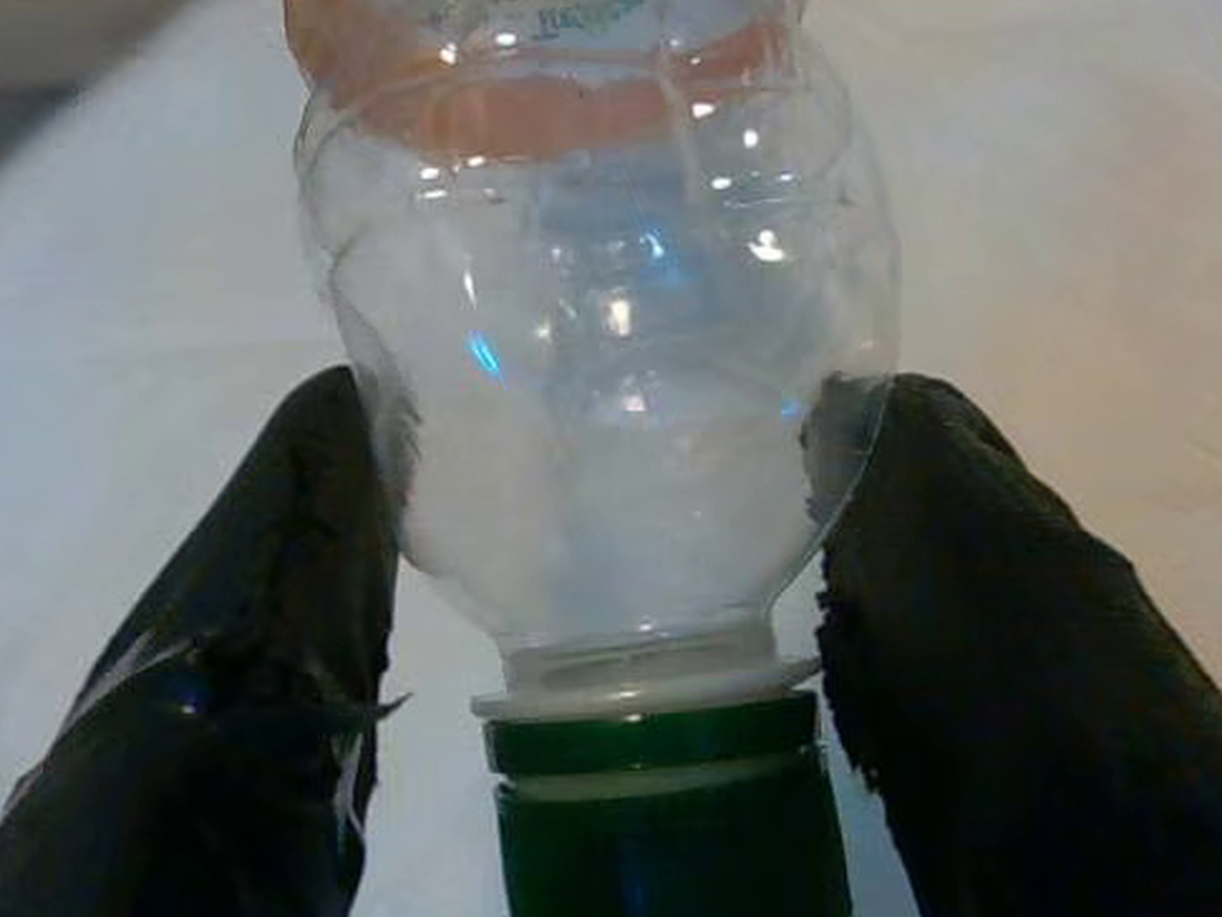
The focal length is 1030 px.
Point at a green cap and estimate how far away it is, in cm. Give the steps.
Location: (676, 830)
Edge pixels: (502, 851), (836, 820)
Span in pixels = √((836 − 502)² + (851 − 820)²) = 335 px
Real span ≈ 2.6 cm
Distance = focal length × real span ÷ span in pixels = 1030 × 2.6 ÷ 335 = 8.0 cm
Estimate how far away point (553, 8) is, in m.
0.092
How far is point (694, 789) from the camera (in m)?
0.074
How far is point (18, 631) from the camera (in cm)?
21.3
